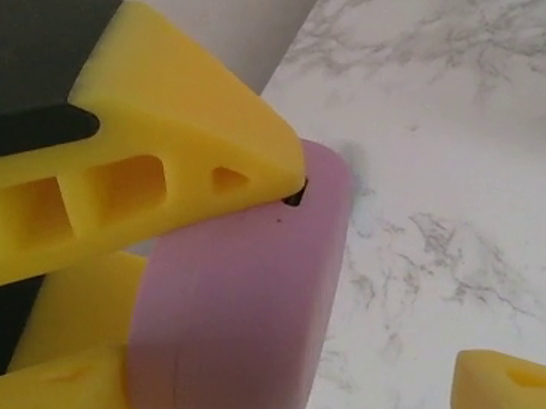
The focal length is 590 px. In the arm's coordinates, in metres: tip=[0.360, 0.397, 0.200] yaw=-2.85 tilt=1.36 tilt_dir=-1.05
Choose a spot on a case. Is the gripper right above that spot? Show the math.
Case: pixel (243, 294)
Spot straight below the gripper: (298, 373)
Offset right in the image ≈ 0.009 m, ignoring height (the point only appears left of the landing spot because of the viewpoint)
Offset up in the image ≈ 0.002 m
Image right, in the arm's axes = (cos(yaw), sin(yaw)) = (cos(-2.85), sin(-2.85)) = (-0.958, -0.287)
Image up, in the arm's axes = (-sin(yaw), cos(yaw)) = (0.287, -0.958)
Move = offset right · image right + offset up · image up = 0.009 · (-0.958, -0.287) + 0.002 · (0.287, -0.958) = (-0.008, -0.004) m
New position = tip + move = (0.360, 0.397) + (-0.008, -0.004) = (0.352, 0.393) m
Length of the move = √((-0.008)² + (-0.004)²) = 0.009 m
Lined up (within 0.02 m)? 0.009 < 0.02, so yes
